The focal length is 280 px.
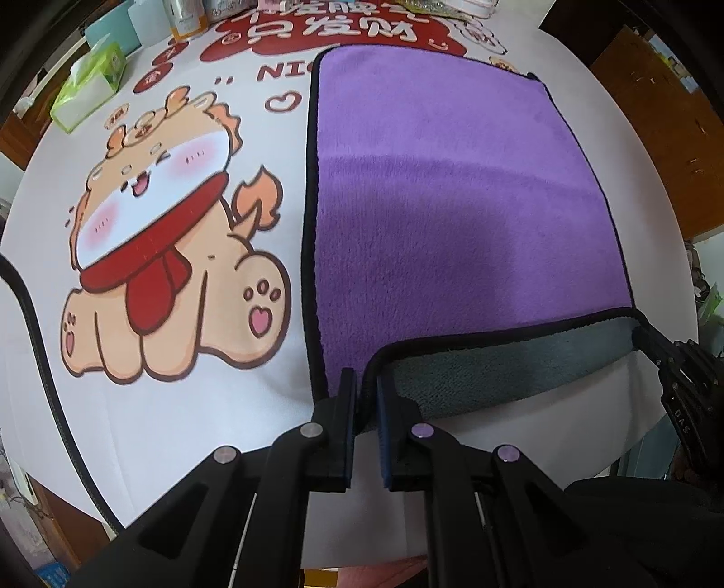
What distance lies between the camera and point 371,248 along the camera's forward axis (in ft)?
0.505

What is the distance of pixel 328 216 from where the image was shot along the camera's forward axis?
155mm

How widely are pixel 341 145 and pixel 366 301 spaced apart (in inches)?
4.24

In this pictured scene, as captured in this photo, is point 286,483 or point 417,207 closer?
point 286,483

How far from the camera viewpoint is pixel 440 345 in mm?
129

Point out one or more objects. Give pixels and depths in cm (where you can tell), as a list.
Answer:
- white round table (149,407): 12.9 cm
- green tissue box (91,81)
- grey underside (498,371): 13.2 cm
- printed cartoon dog (163,253): 14.6 cm
- purple towel (453,216): 16.3 cm

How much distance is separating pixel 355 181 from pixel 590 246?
205mm

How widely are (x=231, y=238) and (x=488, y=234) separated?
0.531ft

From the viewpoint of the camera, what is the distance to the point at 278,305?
0.486 feet

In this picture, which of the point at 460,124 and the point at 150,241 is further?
the point at 460,124

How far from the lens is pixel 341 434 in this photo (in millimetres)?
74

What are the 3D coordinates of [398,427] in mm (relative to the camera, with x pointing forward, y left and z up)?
(76, -11, -35)

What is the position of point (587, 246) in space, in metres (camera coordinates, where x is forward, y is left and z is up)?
(0.175, -0.194, 0.052)

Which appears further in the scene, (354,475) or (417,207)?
(417,207)

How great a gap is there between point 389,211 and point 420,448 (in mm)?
132

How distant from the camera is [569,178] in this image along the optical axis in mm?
187

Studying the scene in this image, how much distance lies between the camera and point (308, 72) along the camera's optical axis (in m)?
0.182

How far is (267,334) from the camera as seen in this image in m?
0.145
